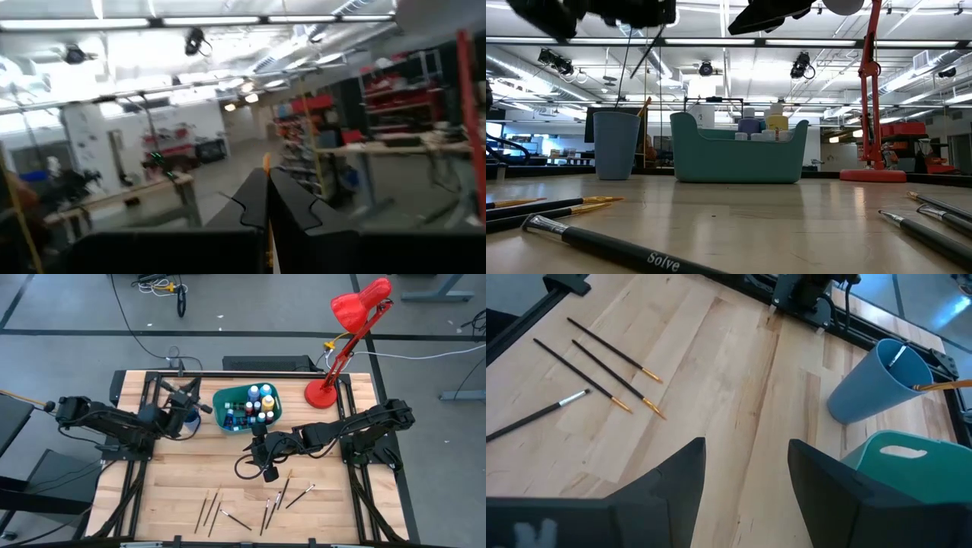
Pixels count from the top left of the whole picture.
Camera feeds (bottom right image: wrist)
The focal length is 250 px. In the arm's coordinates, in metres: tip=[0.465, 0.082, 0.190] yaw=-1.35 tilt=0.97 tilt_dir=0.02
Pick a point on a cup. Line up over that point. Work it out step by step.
Cup: pixel (874, 388)
Going straight down, the gripper lands at: (685, 524)
Gap right in the image ≈ 0.214 m
Gap up in the image ≈ 0.157 m
Image right, in the arm's axes = (cos(yaw), sin(yaw)) = (cos(-1.35), sin(-1.35)) = (0.219, -0.976)
Image up, in the arm's axes = (-sin(yaw), cos(yaw)) = (0.976, 0.219)
Move = gap right × image right + gap up × image up = 0.214 × (0.219, -0.976) + 0.157 × (0.976, 0.219) = (0.200, -0.174) m
Goal = tip + move = (0.465, 0.082) + (0.200, -0.174) = (0.665, -0.092) m
Distance to move = √(0.200² + (-0.174)²) = 0.265 m
Lined up to begin with (within 0.02 m)? 0.265 ≥ 0.02, so no
